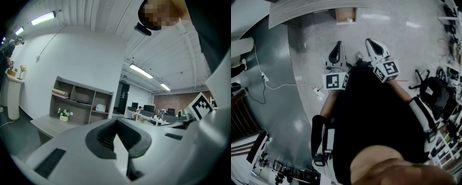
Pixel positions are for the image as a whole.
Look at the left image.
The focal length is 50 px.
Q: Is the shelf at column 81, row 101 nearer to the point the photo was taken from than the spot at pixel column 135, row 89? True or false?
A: True
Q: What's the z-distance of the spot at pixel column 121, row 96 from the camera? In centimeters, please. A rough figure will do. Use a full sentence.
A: The camera sees the spot at pixel column 121, row 96 at a depth of 462 cm.
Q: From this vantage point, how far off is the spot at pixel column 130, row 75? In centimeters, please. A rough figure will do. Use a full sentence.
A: The spot at pixel column 130, row 75 appears at a camera distance of 297 cm.
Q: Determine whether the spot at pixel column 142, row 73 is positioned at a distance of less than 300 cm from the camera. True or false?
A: True
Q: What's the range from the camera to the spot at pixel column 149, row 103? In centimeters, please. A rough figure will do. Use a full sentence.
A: Along the camera's viewing axis, the spot at pixel column 149, row 103 is 495 cm out.
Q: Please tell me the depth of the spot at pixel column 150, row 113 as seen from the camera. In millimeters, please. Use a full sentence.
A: Seen from the camera, the spot at pixel column 150, row 113 lies at a depth of 2094 mm.
